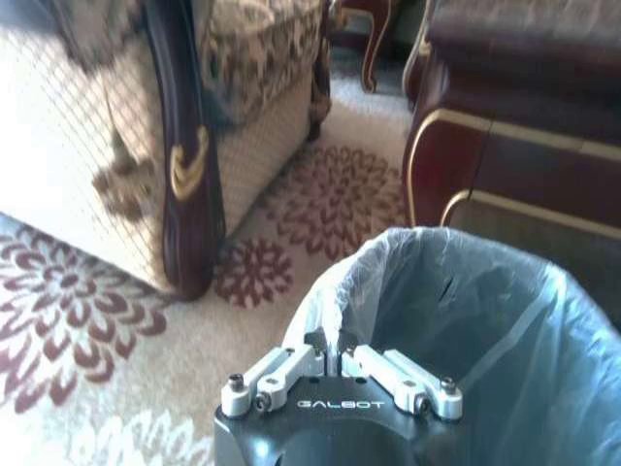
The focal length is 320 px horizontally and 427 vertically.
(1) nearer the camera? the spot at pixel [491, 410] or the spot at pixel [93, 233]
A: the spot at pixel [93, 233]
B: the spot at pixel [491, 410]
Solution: B
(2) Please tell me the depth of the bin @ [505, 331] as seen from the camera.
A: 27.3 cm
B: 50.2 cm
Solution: A
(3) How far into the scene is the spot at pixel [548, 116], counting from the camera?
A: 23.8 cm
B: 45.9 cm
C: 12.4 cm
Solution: B
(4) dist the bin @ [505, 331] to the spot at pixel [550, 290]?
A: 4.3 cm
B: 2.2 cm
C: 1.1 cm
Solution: A
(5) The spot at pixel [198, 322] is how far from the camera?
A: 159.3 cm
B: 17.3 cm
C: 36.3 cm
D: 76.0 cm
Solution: D
